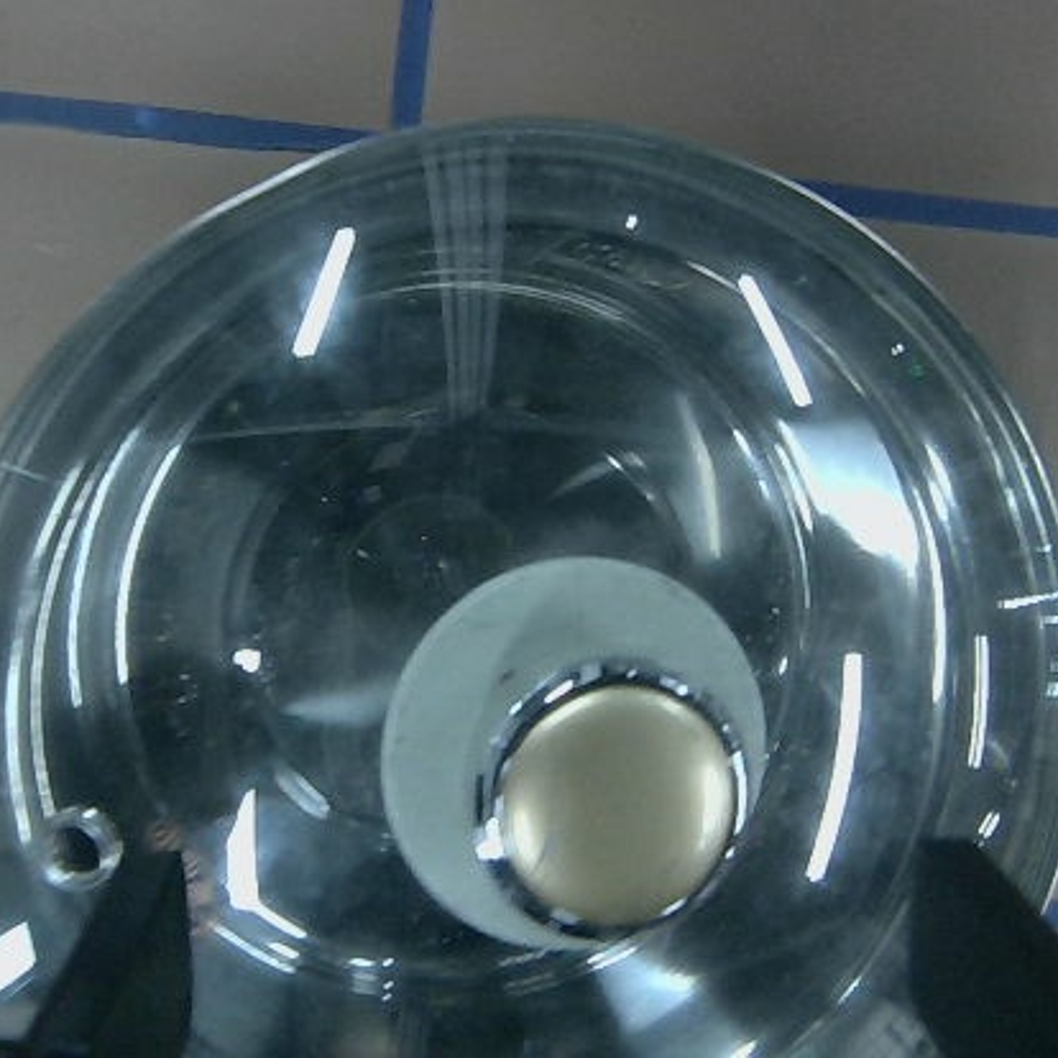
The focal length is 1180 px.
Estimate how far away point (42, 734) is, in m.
0.245
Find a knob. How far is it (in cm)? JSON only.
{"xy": [619, 790], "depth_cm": 18.5}
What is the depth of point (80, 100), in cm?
35.6
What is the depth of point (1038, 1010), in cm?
11.4
